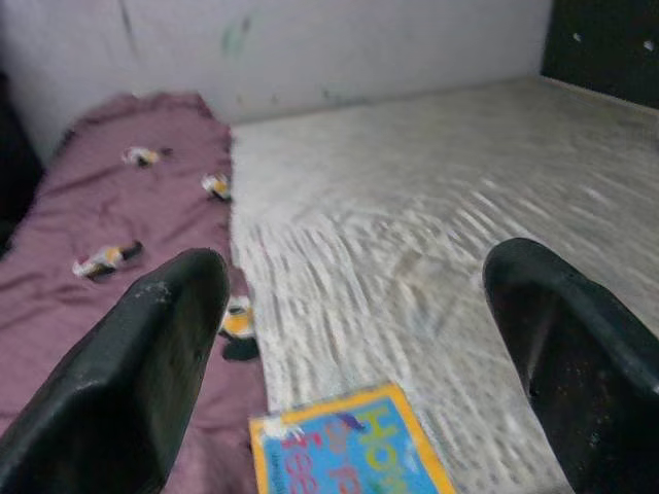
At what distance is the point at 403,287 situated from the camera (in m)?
0.660

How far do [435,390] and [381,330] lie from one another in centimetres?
11.5

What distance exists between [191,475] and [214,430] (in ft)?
0.281

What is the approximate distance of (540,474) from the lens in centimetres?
41.3

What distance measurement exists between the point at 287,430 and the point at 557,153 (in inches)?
35.61

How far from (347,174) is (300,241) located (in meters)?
0.292

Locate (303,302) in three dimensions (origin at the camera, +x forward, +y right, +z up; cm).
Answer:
(65.5, -4.6, -8.5)

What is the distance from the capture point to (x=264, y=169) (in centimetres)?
108.5

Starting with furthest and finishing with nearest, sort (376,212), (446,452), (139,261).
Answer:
(376,212), (139,261), (446,452)

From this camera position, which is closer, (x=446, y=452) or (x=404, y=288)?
(x=446, y=452)

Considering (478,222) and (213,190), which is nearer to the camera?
(478,222)

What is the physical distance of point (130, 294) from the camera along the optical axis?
0.243ft

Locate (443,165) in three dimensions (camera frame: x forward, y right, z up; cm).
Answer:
(101.2, 26.4, 19.6)

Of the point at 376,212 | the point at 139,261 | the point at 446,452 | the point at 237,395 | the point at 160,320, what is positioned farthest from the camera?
the point at 376,212

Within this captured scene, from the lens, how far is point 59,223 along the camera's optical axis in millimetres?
893

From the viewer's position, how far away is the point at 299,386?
527 mm

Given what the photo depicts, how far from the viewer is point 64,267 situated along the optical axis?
76.0cm

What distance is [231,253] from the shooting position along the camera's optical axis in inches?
30.73

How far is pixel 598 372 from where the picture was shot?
63 mm

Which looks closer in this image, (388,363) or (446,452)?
(446,452)

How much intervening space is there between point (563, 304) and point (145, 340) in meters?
0.068

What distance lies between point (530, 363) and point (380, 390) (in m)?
0.451

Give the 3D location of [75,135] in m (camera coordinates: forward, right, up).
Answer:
(1.216, -0.745, 0.324)
